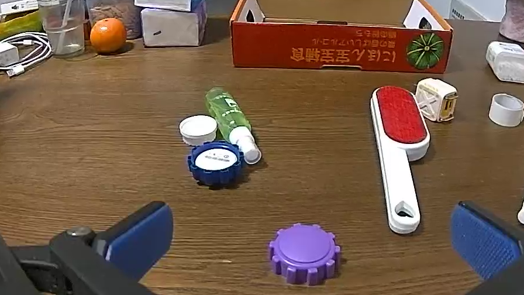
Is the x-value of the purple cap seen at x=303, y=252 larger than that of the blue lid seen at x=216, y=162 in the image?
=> Yes.
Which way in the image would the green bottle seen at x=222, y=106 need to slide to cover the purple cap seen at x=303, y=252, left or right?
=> Right.
